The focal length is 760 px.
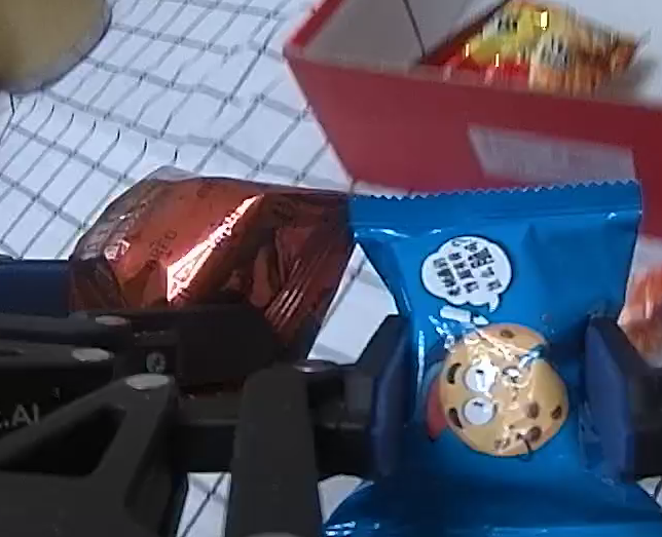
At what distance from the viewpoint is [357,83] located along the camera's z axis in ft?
1.175

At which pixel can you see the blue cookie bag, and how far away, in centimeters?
(505,330), 13.2 centimeters

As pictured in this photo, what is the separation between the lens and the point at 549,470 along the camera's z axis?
0.397 feet

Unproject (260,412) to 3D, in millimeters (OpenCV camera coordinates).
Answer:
(-9, 17, 89)

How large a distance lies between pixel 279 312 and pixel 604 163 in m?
0.186

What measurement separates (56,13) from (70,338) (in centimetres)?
61.4

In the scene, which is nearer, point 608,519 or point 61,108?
point 608,519

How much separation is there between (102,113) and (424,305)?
1.779 feet

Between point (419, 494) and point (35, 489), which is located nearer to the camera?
point (35, 489)

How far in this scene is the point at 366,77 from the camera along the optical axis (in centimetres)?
34.9

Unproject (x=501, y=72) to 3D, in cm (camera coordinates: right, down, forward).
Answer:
(9.2, -10.7, 40.1)

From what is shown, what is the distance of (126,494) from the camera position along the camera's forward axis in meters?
0.073

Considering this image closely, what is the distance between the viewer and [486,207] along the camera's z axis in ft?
0.468

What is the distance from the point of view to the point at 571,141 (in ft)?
1.032

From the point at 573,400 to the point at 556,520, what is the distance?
21 mm

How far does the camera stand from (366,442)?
0.099 m

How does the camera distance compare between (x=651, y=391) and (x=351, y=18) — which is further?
(x=351, y=18)

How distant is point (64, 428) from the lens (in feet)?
0.286
